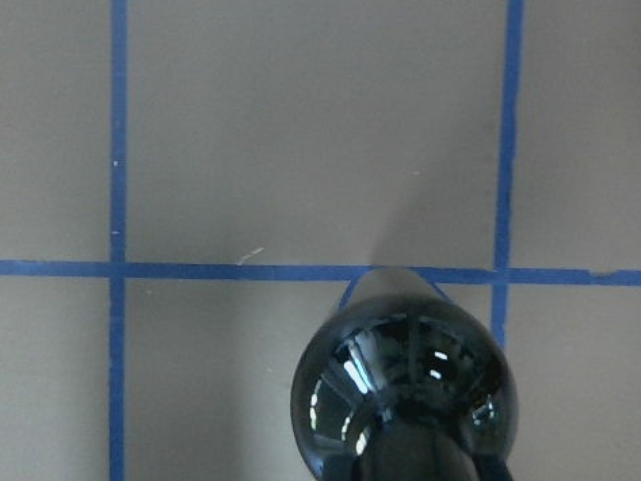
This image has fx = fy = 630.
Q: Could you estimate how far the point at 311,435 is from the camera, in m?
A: 0.195 m
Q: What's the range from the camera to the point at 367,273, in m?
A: 0.385 m
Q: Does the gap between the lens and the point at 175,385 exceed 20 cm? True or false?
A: true
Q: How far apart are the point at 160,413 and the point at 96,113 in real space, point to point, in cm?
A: 19.6 cm
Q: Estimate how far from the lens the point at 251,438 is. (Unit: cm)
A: 40.7 cm
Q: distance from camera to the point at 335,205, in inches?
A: 15.5 in
